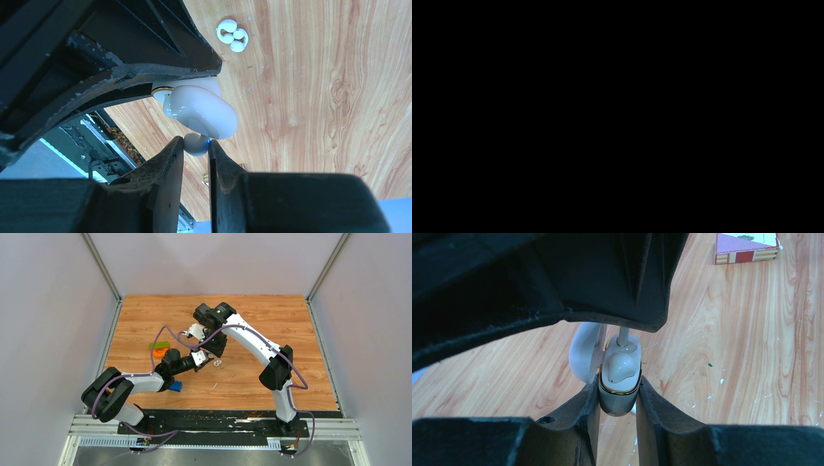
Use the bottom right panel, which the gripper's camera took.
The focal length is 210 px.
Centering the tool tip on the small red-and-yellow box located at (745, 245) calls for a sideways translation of 20.5 centimeters to the right.
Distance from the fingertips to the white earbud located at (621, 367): 4.4 centimeters.
